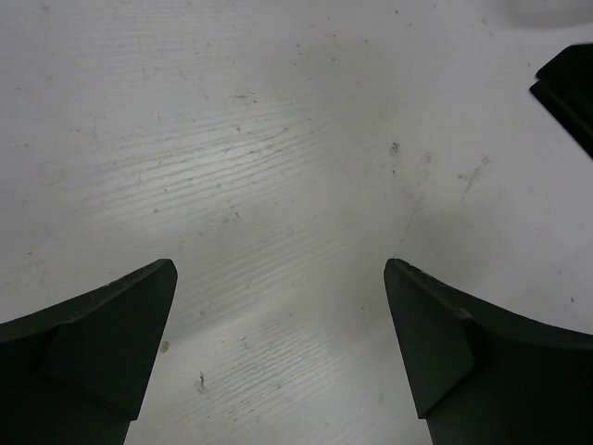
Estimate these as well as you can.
Prompt: Estimate depth: the spot at column 110, row 54.
Options: 9.1 cm | 18.6 cm
Response: 18.6 cm

Prompt: Estimate depth: the spot at column 516, row 14.
Options: 34.4 cm | 64.5 cm
Response: 34.4 cm

Prompt: Estimate depth: the spot at column 558, row 145.
Options: 16.6 cm | 75.2 cm | 35.4 cm
Response: 35.4 cm

Prompt: Estimate depth: the spot at column 222, row 19.
Options: 21.5 cm | 38.7 cm | 69.9 cm
Response: 21.5 cm

Prompt: Estimate depth: the spot at column 339, row 247.
Options: 55.9 cm | 86.2 cm | 36.2 cm | 23.5 cm
Response: 23.5 cm

